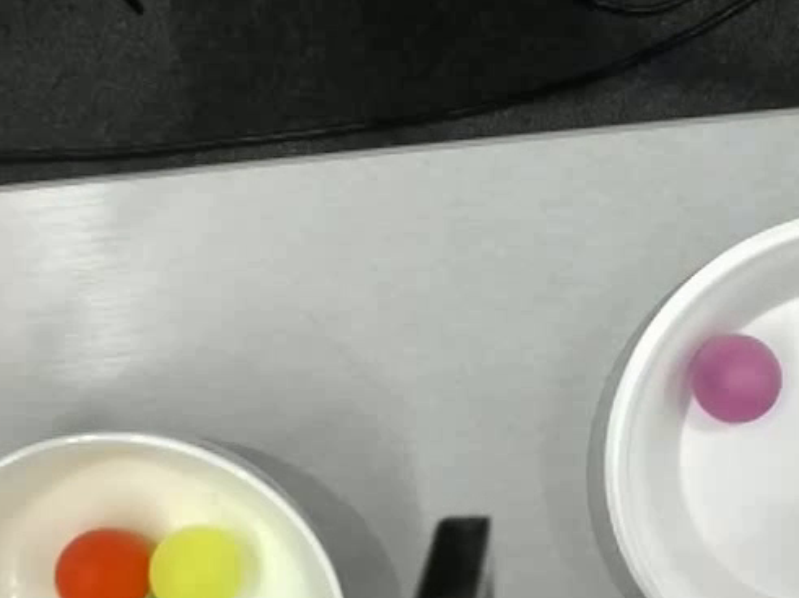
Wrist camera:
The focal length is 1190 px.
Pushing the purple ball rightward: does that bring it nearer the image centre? no
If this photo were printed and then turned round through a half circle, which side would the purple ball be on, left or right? left
